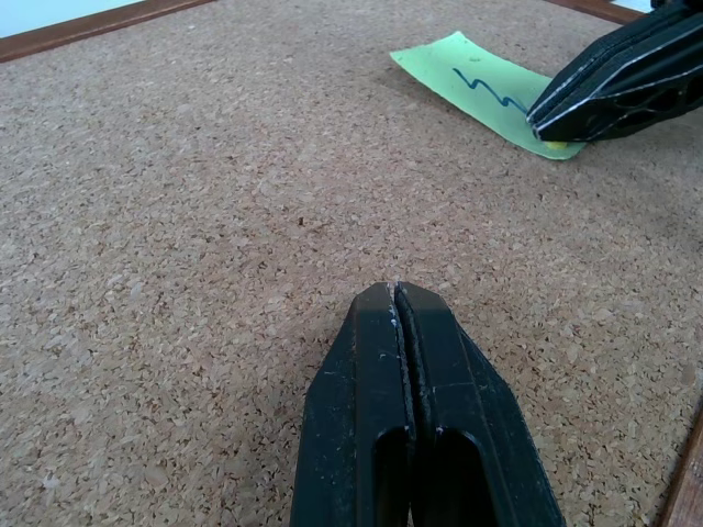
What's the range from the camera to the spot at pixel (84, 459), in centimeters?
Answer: 9 cm
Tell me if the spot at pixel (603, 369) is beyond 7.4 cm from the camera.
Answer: Yep
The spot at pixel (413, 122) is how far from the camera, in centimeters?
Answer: 16 cm
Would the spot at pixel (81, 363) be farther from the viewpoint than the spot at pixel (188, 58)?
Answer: Nope
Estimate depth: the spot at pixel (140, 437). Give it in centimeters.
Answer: 9 cm
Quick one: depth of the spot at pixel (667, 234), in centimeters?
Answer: 13 cm
